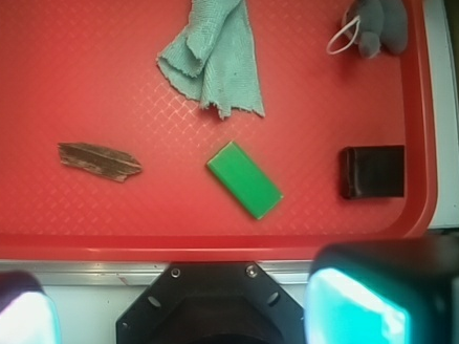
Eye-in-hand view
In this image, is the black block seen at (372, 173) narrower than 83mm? yes
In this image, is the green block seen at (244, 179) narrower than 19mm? no
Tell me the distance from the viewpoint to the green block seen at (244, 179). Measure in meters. 0.287m
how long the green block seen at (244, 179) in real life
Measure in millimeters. 63mm
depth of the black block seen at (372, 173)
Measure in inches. 10.9in
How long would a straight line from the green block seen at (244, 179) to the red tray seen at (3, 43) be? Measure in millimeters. 243mm
